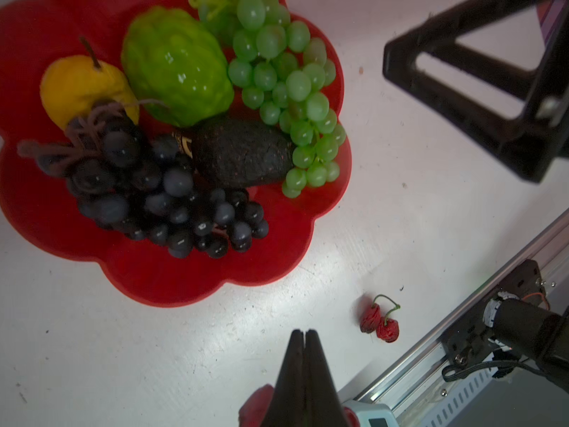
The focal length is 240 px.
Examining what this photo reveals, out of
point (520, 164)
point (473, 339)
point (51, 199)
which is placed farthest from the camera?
point (473, 339)

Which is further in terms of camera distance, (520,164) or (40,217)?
(40,217)

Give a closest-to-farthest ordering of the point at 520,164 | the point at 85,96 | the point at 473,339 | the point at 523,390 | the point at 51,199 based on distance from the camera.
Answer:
the point at 520,164 → the point at 85,96 → the point at 51,199 → the point at 473,339 → the point at 523,390

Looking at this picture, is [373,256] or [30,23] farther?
[373,256]

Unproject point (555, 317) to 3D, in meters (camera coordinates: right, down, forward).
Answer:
(0.318, 0.114, 0.258)

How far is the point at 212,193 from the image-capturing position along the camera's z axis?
0.666 feet

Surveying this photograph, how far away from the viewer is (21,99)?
169mm

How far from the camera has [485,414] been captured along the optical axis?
0.344 meters

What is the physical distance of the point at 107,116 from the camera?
0.143m

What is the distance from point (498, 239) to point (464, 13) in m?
0.370

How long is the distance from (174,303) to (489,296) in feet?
1.328

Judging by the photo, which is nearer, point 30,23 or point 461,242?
point 30,23

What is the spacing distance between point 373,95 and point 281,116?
0.138 m

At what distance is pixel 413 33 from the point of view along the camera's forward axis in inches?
3.81

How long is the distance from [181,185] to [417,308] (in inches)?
12.33

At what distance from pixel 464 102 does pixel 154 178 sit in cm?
16.8

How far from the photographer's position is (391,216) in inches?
11.23

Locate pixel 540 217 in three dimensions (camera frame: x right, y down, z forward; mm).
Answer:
(409, 6, 349)

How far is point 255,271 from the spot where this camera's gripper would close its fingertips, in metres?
0.116

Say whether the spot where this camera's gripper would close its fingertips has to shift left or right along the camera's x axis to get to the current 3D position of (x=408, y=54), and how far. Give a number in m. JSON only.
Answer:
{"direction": "right", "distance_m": 0.049}

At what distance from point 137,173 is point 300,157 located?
11.4cm

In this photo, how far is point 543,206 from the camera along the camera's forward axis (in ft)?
1.145

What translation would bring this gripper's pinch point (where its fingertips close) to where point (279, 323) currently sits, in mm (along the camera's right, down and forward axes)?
(-11, 62, 168)

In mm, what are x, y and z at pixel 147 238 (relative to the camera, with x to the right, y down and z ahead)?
(-109, 19, 202)

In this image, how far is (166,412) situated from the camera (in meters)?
0.243

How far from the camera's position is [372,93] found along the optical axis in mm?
268

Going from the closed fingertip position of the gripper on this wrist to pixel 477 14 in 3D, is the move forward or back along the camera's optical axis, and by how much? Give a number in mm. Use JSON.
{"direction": "back", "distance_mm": 17}
